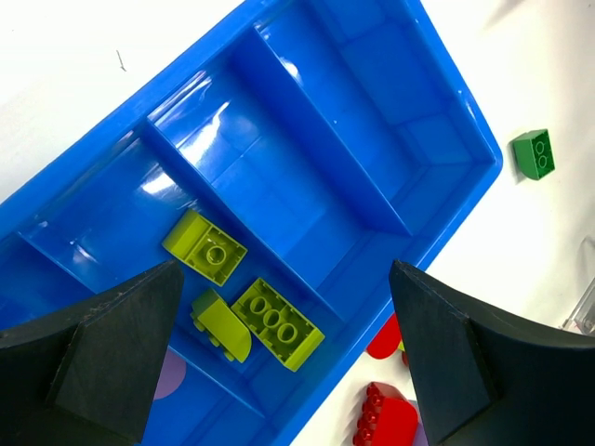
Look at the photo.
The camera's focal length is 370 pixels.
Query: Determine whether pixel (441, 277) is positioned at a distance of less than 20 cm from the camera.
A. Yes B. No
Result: B. No
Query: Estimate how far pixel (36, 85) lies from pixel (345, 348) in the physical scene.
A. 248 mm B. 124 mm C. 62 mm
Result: A. 248 mm
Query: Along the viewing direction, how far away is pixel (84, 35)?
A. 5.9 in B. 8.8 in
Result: B. 8.8 in
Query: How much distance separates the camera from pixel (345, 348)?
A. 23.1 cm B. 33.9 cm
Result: A. 23.1 cm
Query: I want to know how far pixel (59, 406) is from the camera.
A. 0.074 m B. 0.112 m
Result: A. 0.074 m
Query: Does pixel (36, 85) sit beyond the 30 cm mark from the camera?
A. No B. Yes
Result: A. No
